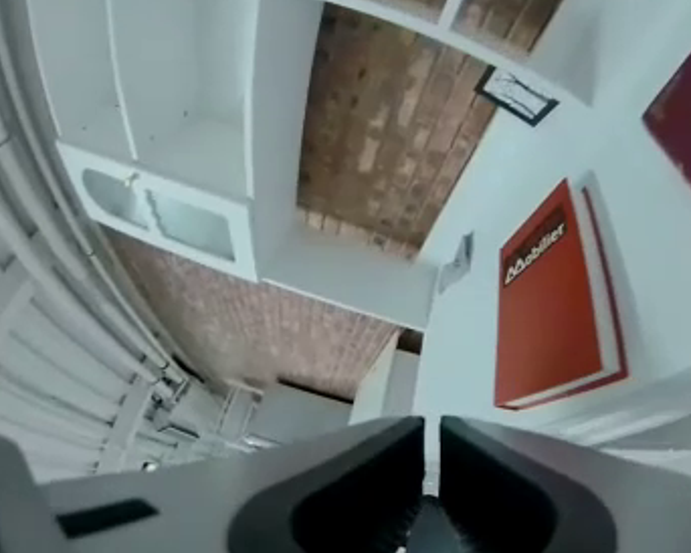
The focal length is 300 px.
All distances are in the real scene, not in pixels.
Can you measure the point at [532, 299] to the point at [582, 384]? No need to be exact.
12 centimeters
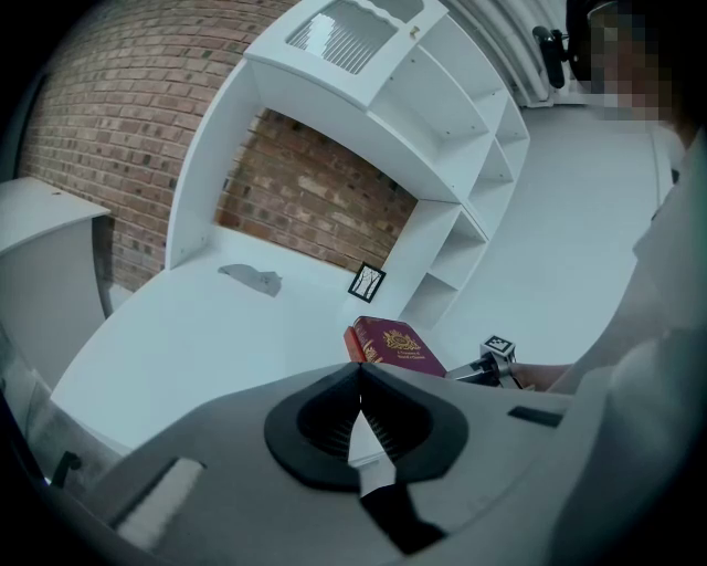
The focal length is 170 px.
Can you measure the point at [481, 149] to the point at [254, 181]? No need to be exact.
83 centimeters
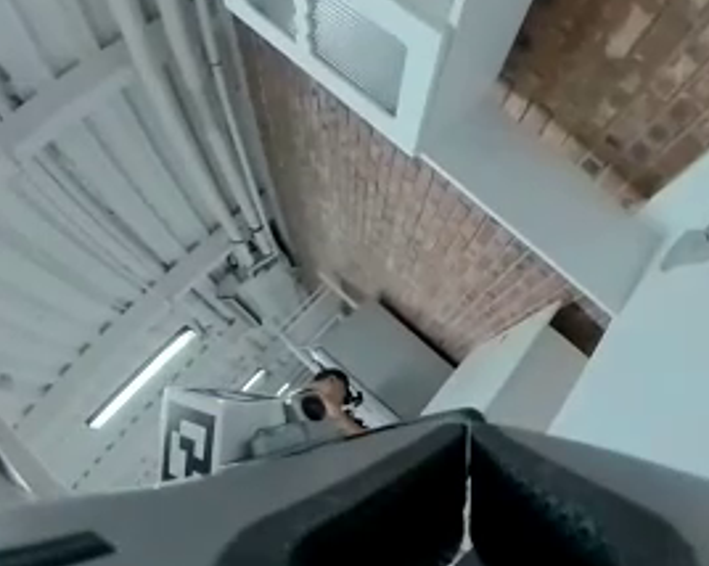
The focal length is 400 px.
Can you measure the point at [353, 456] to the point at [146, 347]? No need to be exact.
411 centimeters
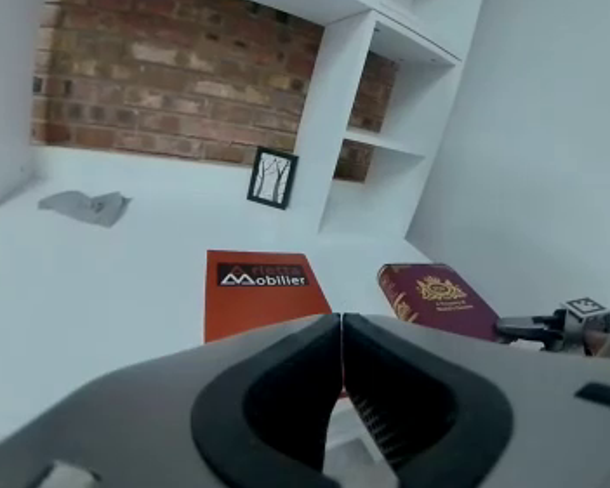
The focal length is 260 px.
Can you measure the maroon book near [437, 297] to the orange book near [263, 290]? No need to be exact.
28 centimeters
